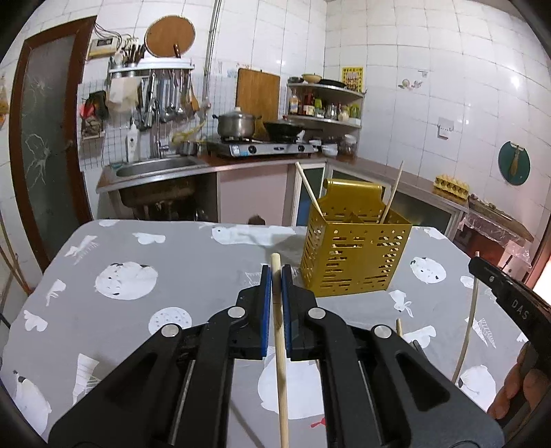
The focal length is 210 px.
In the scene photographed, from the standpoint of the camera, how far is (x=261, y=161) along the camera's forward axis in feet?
3.929

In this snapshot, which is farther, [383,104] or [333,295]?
[383,104]

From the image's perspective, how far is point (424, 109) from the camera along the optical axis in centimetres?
130.6

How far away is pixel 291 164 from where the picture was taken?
1.409 meters

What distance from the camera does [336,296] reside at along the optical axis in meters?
0.316

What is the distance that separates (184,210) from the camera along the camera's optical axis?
1.408m

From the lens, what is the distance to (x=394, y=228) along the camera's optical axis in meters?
0.277

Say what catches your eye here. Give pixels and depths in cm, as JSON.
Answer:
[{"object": "chopstick", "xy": [279, 348], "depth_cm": 10.3}, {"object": "yellow holder", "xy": [354, 255], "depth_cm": 28.7}, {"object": "bench", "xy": [137, 241], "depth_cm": 37.6}]

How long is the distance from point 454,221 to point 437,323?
1059mm

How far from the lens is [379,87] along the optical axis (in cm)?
154.8

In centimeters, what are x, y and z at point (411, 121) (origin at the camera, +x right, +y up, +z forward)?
(118.2, 85.8, 144.0)

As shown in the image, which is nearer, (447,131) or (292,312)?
(292,312)

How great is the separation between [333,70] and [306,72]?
12.86 inches

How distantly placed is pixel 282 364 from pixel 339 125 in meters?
2.206

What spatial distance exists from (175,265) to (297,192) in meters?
1.254

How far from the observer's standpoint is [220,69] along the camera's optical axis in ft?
4.239

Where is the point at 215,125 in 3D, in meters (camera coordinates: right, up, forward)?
(-0.461, 0.714, 1.469)

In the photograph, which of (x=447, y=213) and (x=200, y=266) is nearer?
(x=200, y=266)
